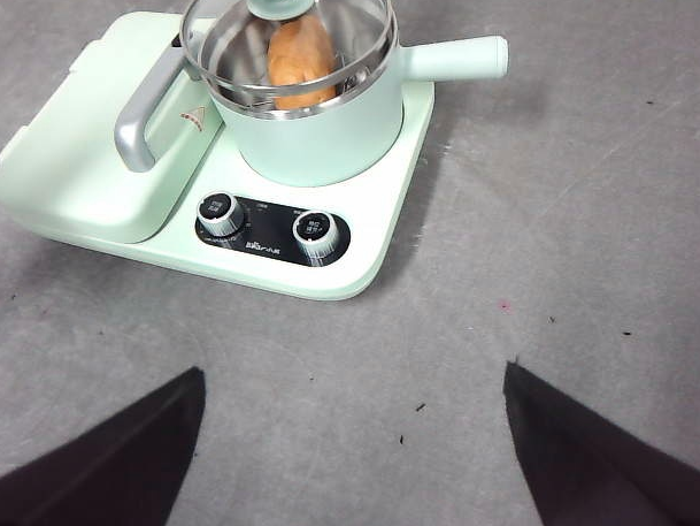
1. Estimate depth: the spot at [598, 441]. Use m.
0.09 m
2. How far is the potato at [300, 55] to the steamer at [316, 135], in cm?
6 cm
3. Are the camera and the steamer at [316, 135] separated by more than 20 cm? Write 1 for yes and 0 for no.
1
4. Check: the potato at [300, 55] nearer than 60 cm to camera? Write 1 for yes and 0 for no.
1
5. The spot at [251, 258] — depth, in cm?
41 cm
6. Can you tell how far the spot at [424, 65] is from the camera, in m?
0.40 m
